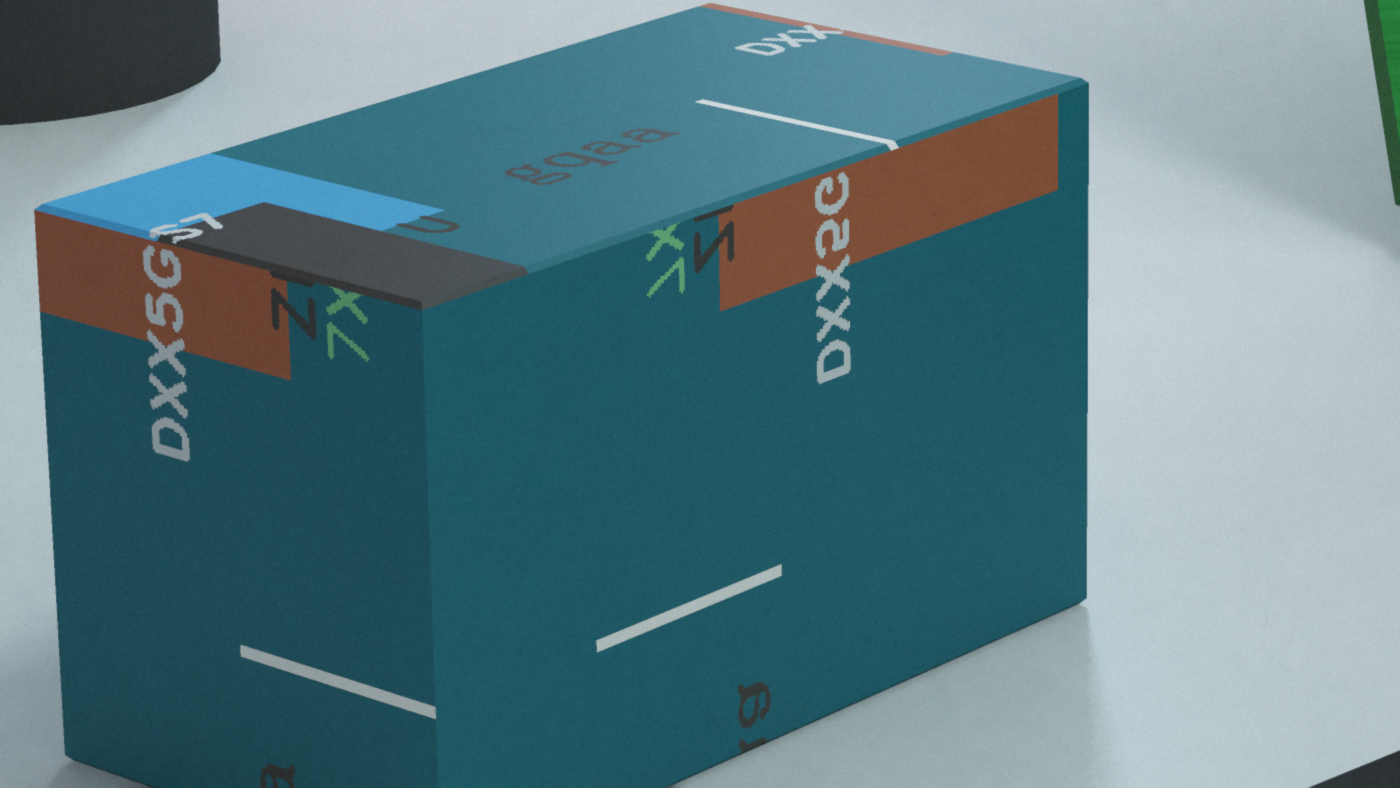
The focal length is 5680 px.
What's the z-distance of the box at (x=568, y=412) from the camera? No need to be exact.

0.72m.

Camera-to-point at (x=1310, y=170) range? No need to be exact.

1.02m.

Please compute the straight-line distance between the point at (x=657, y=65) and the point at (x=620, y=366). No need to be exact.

0.09m.

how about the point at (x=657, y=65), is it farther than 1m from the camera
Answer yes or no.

No.

